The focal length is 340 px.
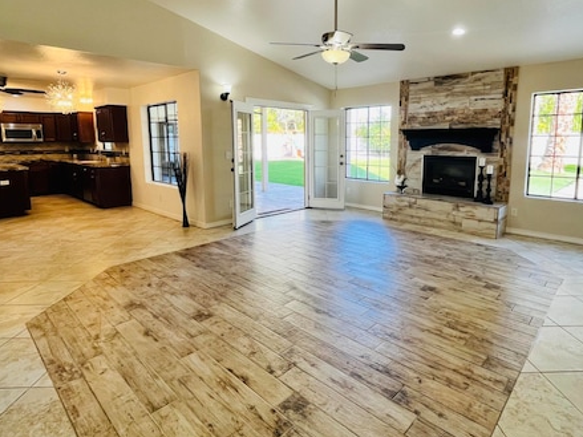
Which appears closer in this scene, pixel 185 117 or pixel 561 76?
pixel 561 76

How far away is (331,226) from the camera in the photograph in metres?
5.99

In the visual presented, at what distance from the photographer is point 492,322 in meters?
2.84

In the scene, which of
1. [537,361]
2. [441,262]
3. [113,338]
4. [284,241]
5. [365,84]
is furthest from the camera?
[365,84]

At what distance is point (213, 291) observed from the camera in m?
3.59

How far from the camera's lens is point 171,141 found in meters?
6.73

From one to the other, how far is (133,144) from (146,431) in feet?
22.1

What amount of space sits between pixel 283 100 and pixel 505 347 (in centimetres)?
556

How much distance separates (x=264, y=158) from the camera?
10.1 meters

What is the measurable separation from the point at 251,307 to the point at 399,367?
1.41 meters

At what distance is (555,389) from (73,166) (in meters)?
9.86

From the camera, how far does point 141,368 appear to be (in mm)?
2472

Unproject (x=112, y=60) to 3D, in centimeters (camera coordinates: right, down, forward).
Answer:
(-235, -212, 456)

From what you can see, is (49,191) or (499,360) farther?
(49,191)

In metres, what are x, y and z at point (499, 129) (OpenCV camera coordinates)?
(3.34, -1.43, 5.12)

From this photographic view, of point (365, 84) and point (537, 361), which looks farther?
point (365, 84)

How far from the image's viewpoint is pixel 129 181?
789 cm

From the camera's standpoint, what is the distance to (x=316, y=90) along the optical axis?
23.6 ft

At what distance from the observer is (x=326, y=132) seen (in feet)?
23.6

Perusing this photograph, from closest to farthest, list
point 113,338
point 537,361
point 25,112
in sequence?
point 537,361 → point 113,338 → point 25,112

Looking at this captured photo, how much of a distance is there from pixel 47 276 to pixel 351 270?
3.39m

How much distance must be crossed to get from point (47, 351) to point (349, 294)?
2449mm

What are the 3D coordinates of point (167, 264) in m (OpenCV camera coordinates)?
(-1.48, 0.54, 4.36)
